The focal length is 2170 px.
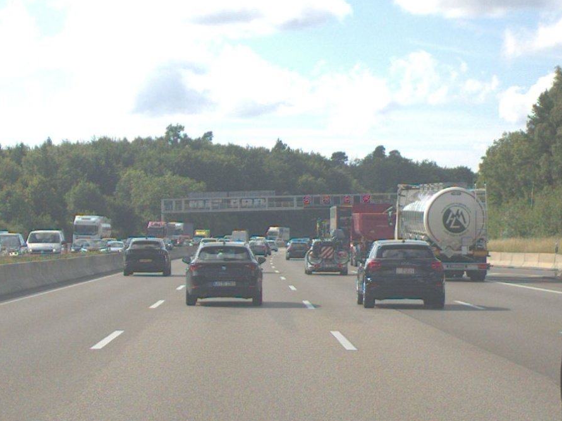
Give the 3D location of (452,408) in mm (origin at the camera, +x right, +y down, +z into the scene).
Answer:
(1520, 1751, 19184)

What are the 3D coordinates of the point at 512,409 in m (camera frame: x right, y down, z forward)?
(2.05, 1.75, 19.17)

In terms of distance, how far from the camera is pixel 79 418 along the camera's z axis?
711 inches

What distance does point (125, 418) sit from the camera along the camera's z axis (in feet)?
59.5

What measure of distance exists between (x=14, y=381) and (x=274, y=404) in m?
3.99

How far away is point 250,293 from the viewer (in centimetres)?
4771

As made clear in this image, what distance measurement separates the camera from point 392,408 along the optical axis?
19246mm

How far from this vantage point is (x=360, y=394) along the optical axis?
2094cm

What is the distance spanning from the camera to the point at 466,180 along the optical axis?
78.8 meters

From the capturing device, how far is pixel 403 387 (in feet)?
71.9

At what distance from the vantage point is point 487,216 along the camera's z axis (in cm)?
7825

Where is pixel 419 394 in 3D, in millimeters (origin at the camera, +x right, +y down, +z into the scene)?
(1341, 1771, 20907)

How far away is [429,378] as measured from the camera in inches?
917
